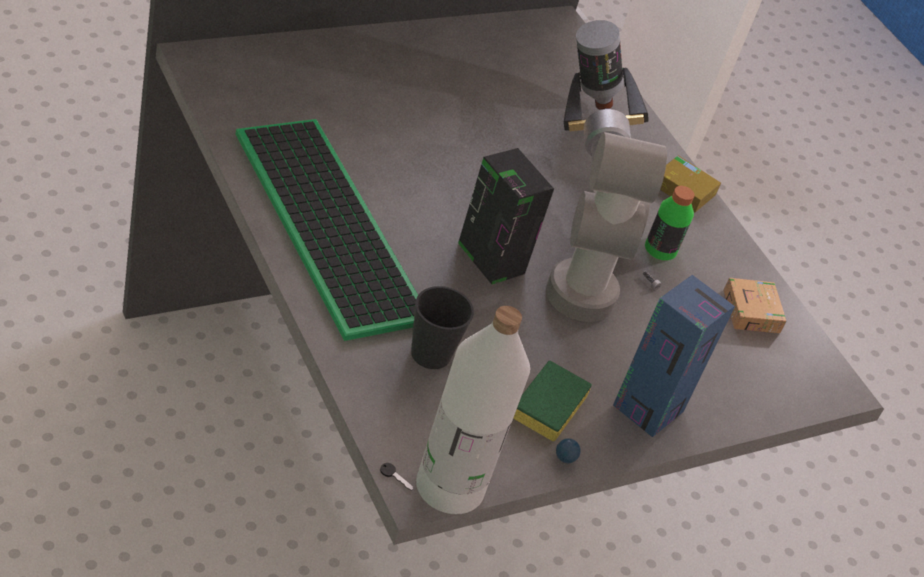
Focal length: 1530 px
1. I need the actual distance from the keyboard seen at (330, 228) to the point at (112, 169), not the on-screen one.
1.10 m
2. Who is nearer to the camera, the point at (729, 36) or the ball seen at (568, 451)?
The ball seen at (568, 451)
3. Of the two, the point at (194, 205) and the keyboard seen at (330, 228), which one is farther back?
The point at (194, 205)
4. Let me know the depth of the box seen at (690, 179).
2.42 m
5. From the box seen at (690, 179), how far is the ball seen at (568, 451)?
0.64 m
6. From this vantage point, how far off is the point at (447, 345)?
2.01 m
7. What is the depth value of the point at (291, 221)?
2.17 m
